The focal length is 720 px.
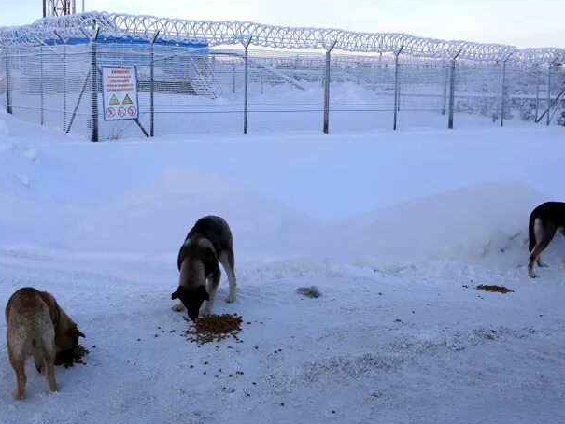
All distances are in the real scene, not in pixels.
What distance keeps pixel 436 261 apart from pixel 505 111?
813 inches

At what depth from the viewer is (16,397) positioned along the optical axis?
5.11 metres

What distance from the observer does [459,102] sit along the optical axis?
30.8 metres

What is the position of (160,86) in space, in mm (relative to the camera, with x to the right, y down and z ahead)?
(-3133, -3215, 18335)

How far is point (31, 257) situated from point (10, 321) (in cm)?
492

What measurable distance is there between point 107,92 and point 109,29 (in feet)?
5.08

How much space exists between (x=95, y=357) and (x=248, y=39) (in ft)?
41.7

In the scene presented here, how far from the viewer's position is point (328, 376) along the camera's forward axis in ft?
19.5

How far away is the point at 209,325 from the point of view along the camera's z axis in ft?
22.4

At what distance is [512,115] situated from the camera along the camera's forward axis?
1191 inches

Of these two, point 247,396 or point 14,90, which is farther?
point 14,90

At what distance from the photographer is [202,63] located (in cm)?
2078

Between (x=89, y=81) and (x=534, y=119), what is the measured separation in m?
19.0

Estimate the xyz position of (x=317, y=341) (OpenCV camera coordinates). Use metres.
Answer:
(0.33, 1.21, 6.77)

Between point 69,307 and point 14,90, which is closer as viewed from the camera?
point 69,307

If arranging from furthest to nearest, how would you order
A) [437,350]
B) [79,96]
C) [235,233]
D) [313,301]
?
[79,96]
[235,233]
[313,301]
[437,350]

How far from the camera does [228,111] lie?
18083 millimetres

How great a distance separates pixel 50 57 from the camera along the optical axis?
61.9 feet

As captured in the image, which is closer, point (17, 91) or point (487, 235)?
point (487, 235)

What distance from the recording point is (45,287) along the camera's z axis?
26.8 feet

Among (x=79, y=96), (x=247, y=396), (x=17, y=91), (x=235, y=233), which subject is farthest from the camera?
(x=17, y=91)

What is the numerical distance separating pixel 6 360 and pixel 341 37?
61.1 feet

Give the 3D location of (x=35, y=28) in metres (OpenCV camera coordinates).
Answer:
(-6.81, -5.05, 19.60)
